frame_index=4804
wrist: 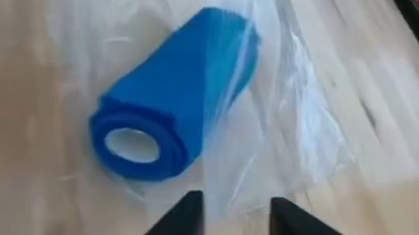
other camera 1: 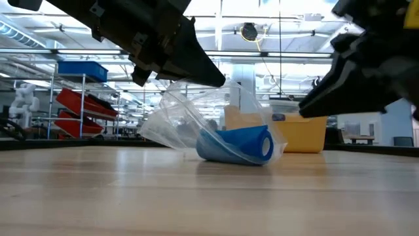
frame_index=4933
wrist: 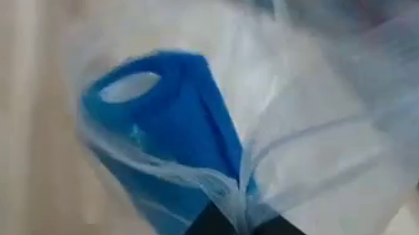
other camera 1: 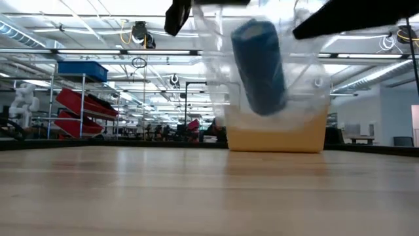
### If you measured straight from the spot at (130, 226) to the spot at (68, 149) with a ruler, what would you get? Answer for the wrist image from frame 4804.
approximately 43 millimetres

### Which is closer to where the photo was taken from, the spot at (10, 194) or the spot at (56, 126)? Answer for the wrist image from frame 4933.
the spot at (10, 194)

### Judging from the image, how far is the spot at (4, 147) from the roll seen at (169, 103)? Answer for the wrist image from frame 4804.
approximately 69 millimetres

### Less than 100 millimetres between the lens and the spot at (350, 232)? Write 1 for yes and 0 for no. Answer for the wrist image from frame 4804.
0

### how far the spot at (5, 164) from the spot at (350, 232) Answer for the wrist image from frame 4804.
approximately 198 millimetres

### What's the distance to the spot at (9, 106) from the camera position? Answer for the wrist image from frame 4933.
approximately 269 millimetres

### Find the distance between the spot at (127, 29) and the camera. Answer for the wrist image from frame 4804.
approximately 234 millimetres

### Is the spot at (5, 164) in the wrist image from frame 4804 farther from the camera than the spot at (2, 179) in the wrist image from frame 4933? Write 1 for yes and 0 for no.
0

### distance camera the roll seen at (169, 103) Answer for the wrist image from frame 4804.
approximately 149 millimetres

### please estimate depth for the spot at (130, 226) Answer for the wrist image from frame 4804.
approximately 167 millimetres

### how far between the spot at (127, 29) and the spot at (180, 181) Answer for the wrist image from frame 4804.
approximately 97 millimetres

